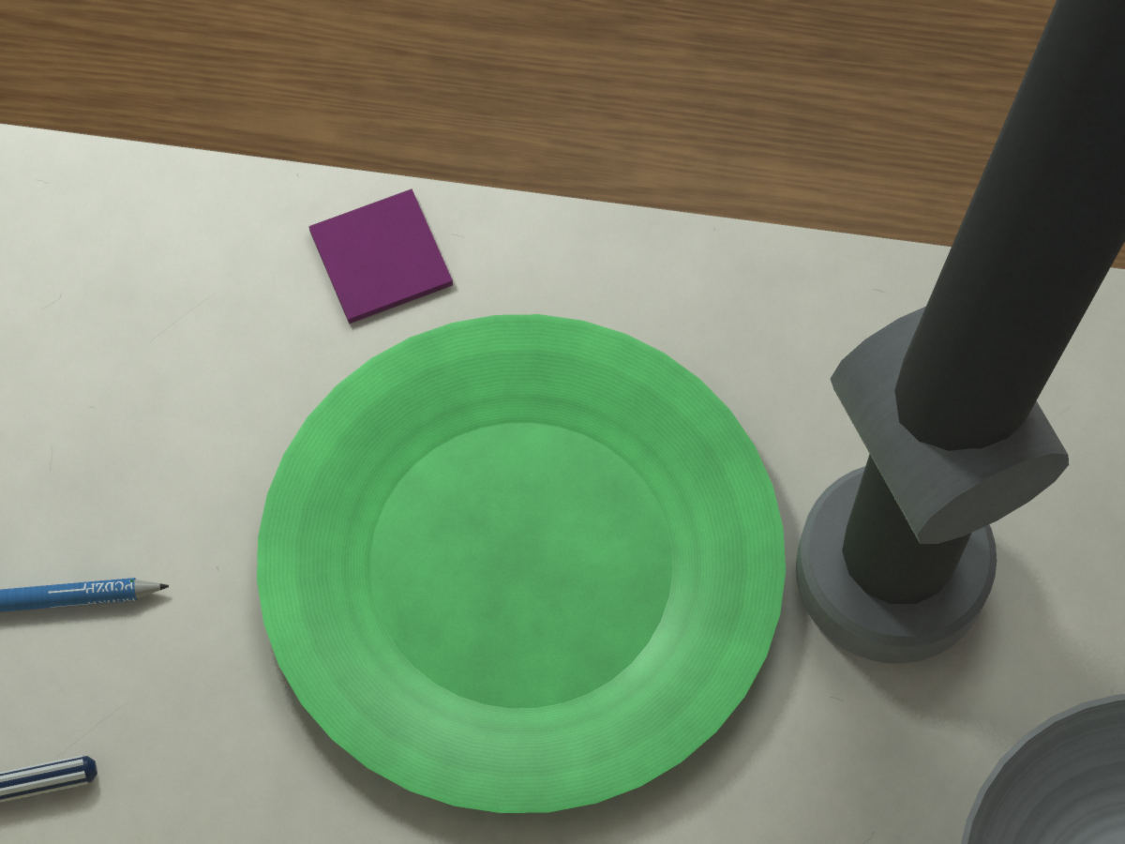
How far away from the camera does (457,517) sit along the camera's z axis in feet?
4.256

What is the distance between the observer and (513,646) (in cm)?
127.1

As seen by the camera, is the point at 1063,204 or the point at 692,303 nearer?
the point at 1063,204

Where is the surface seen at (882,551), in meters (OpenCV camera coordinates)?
(0.149, 0.060, 1.194)

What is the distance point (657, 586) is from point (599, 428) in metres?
0.089

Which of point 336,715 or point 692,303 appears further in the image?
point 692,303

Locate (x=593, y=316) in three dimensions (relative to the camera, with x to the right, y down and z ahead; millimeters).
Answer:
(16, -55, 1345)

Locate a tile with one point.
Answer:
(381, 256)

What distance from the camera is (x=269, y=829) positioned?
123.9cm

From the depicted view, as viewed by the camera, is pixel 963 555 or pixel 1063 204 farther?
pixel 963 555

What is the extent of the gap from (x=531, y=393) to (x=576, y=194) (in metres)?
0.814

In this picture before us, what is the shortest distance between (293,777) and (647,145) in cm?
99.0

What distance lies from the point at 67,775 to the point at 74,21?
108.1 cm

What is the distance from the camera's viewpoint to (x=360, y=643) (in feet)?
4.155

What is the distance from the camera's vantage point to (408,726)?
1248 millimetres

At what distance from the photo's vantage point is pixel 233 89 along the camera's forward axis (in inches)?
84.61

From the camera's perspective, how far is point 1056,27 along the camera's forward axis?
821mm

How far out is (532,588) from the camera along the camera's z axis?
1.283 metres
